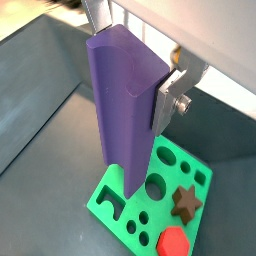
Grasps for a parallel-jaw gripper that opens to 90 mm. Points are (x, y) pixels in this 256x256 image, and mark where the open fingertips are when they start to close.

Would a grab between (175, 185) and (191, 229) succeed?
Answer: Yes

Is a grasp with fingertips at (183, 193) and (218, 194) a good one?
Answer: No

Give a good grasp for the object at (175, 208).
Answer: [[171, 186], [195, 224]]

